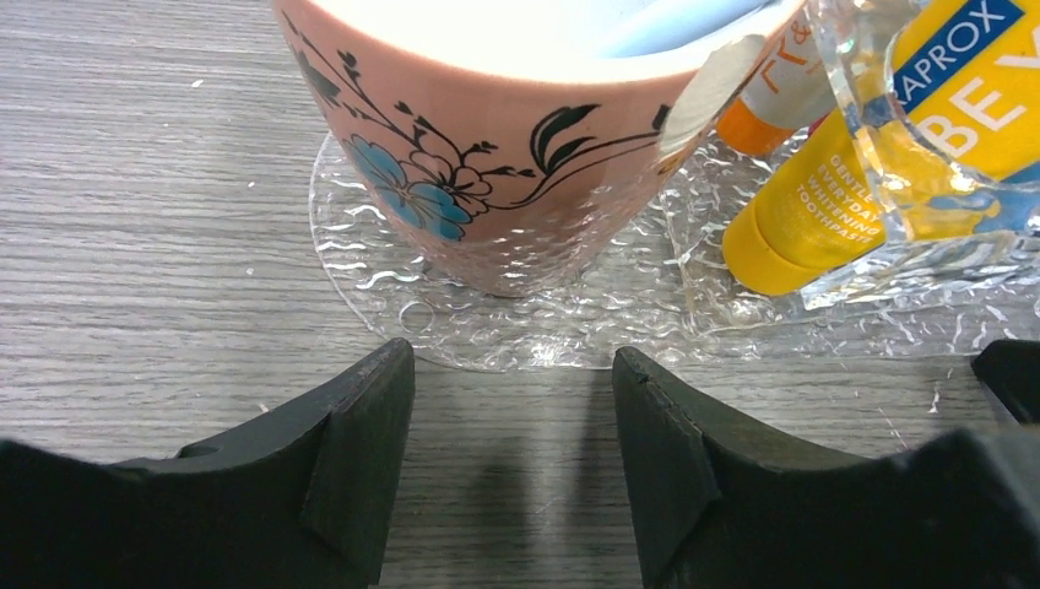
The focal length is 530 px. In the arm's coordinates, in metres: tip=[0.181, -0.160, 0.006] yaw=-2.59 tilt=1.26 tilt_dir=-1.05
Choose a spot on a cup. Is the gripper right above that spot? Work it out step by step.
Cup: at (518, 140)
Spot straight below the gripper: (510, 361)
Gap right in the picture ≈ -0.007 m
Gap up in the picture ≈ 0.004 m
Picture right, in the arm's axes = (cos(yaw), sin(yaw)) = (cos(-2.59), sin(-2.59)) = (-0.852, -0.524)
Picture up, in the arm's axes = (-sin(yaw), cos(yaw)) = (0.524, -0.852)
Move = gap right * picture right + gap up * picture up = -0.007 * (-0.852, -0.524) + 0.004 * (0.524, -0.852) = (0.008, 0.000) m
Goal = tip + move = (0.181, -0.160) + (0.008, 0.000) = (0.189, -0.160) m
Distance to move = sqrt(0.008^2 + 0.000^2) = 0.008 m
Lined up (within 0.02 m)? 0.008 < 0.02, so yes
